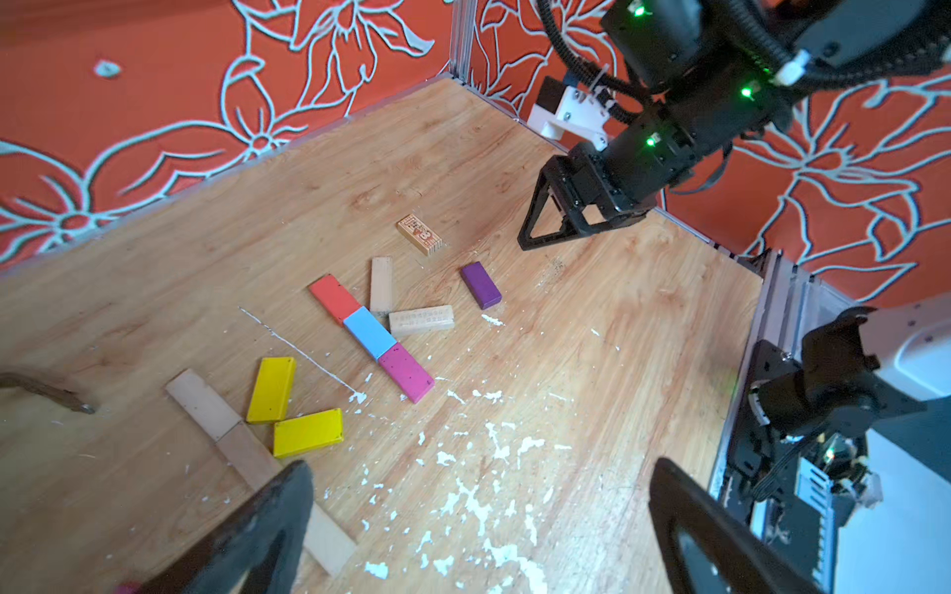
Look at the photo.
* **end effector lateral offset to the pink block near 397,362:** left: 0.090 m
* **the yellow block near 302,434 side relative to gripper (left/right):** left
* **left/right shift for the small dark purple block near 477,279:** left: 0.005 m
* **remaining TCP advance to the yellow block near 302,434:** 0.158 m
* **the small dark purple block near 477,279 ahead of fingertips along the approach axis:** 0.336 m
